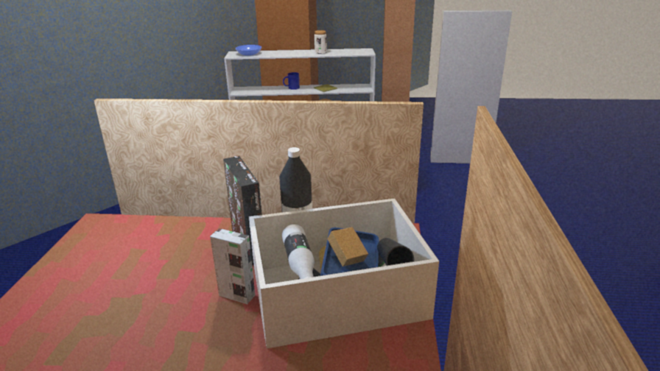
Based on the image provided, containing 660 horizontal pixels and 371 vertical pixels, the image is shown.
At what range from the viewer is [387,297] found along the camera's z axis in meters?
1.127

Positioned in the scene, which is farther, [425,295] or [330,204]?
[330,204]

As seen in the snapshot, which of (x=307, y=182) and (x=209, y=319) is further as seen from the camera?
(x=307, y=182)

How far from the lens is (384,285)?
110.9 cm

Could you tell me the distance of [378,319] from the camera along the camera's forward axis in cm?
115.1

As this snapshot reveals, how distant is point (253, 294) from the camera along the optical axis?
1.265m

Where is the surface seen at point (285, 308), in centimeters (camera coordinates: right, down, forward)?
(-9.7, 26.6, 107.4)

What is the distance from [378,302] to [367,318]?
0.050 metres

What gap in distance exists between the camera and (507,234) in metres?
1.067

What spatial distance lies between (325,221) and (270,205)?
0.549m

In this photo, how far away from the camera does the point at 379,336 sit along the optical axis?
1.144m

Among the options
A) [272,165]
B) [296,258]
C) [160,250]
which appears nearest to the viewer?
[296,258]

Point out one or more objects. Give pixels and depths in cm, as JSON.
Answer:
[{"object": "bottle", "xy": [298, 251], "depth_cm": 118.5}, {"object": "box", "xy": [348, 246], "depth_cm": 120.3}, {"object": "cup", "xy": [395, 254], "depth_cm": 123.1}]

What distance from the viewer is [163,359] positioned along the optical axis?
1090 mm

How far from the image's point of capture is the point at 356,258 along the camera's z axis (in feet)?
3.935

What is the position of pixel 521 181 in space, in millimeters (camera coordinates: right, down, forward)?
(379, -8, 983)

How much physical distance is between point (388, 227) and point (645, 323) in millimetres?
1805

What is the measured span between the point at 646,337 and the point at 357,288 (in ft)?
6.431
